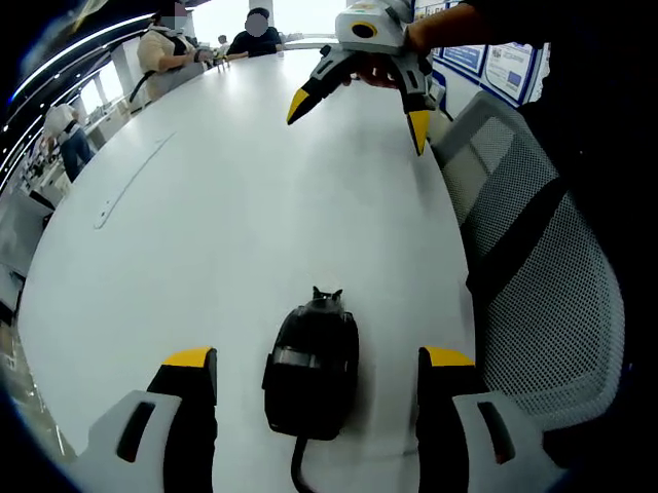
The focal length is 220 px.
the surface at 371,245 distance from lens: 23 cm
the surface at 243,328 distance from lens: 18 cm
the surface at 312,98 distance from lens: 22 cm
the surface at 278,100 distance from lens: 45 cm
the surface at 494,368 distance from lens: 15 cm
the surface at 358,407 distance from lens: 15 cm
